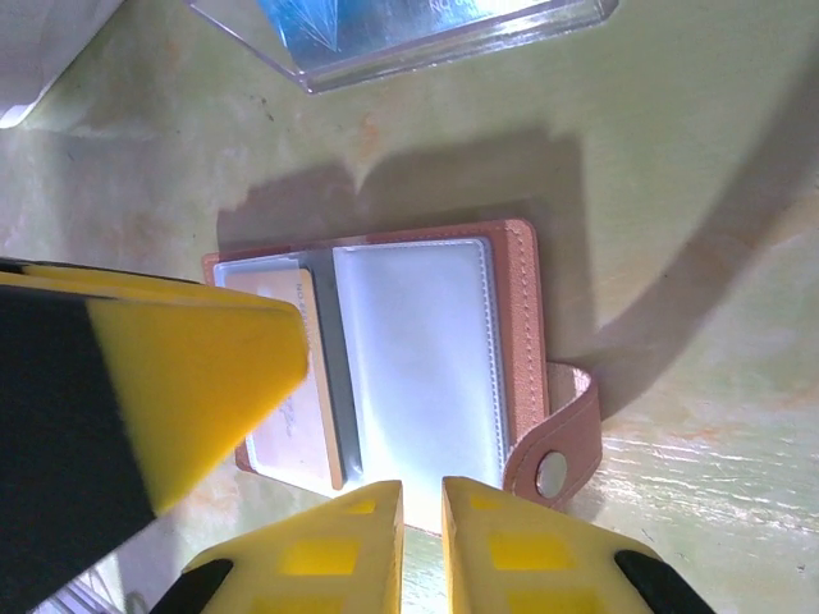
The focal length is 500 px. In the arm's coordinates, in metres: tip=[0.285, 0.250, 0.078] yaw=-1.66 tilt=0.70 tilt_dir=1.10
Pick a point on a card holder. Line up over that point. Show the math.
Card holder: pixel (422, 346)
Where the gripper would land: (545, 408)
Error right in the picture ≈ -0.037 m
Error up in the picture ≈ 0.013 m
Picture right, in the arm's axes = (cos(yaw), sin(yaw)) = (cos(-1.66), sin(-1.66)) = (-0.089, -0.996)
Picture up, in the arm's axes = (-sin(yaw), cos(yaw)) = (0.996, -0.089)
Move = error right × picture right + error up × picture up = -0.037 × (-0.089, -0.996) + 0.013 × (0.996, -0.089) = (0.016, 0.036) m
New position = tip + move = (0.285, 0.250) + (0.016, 0.036) = (0.301, 0.286) m
Distance to move = √(0.016² + 0.036²) = 0.039 m
Lined up before moving (within 0.02 m)? 0.039 ≥ 0.02, so no
